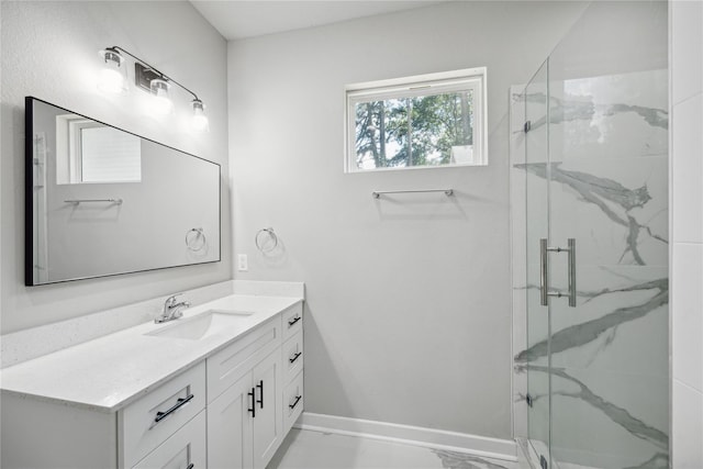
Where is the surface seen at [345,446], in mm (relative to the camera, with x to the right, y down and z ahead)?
(-36, 1276, 1888)

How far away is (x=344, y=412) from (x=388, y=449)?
1.11ft

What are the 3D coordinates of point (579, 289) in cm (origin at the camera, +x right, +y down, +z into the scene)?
(90, 22, 125)

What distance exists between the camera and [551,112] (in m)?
1.43

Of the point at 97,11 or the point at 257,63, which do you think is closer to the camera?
the point at 97,11

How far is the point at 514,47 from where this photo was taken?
178 cm

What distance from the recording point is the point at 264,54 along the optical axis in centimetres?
216

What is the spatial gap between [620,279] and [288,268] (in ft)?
5.59

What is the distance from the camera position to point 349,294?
2.02 metres

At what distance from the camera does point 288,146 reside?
211 centimetres

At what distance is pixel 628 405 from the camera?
1.01m

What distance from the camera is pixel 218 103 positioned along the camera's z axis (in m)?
2.13

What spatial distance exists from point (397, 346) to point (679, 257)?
146cm

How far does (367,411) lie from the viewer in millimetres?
1995

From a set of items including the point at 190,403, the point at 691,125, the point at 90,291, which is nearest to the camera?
the point at 691,125

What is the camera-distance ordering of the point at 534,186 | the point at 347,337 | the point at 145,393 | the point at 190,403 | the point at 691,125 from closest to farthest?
the point at 691,125 → the point at 145,393 → the point at 190,403 → the point at 534,186 → the point at 347,337

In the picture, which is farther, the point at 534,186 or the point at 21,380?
the point at 534,186

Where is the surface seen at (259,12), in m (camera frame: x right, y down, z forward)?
(-0.57, -1.38, 1.95)

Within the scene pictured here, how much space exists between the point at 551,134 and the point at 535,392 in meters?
1.33

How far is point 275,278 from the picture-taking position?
84.4 inches

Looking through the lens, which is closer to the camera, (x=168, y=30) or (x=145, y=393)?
(x=145, y=393)

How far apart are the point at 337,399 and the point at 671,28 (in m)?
2.20

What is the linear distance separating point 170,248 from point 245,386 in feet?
2.79
